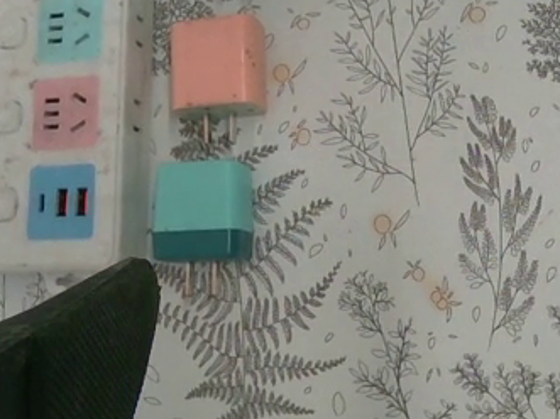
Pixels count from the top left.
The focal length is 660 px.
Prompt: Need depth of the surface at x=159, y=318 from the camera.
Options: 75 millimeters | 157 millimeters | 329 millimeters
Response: 329 millimeters

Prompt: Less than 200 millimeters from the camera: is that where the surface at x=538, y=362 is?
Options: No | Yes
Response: No

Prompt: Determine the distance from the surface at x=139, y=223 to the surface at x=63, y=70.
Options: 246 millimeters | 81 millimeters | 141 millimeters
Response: 81 millimeters

